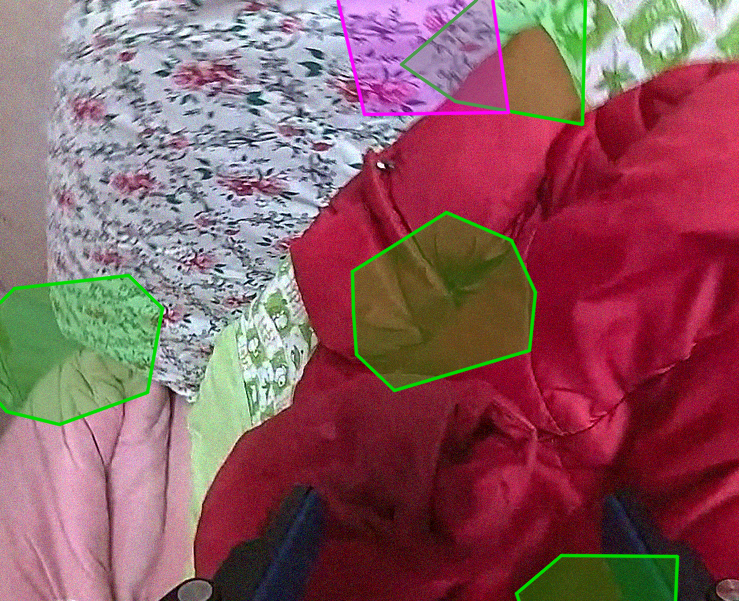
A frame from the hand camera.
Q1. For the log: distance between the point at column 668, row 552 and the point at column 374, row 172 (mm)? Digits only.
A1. 277

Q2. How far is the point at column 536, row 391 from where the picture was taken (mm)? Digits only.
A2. 167

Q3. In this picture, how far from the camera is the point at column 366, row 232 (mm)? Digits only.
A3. 334

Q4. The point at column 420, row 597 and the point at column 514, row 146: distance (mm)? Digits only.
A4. 205

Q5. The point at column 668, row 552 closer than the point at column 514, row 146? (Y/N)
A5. Y

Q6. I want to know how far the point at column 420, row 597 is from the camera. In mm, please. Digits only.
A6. 159

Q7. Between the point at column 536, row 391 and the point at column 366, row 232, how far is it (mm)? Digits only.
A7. 195

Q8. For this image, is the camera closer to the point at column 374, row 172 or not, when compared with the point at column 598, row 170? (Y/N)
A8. N

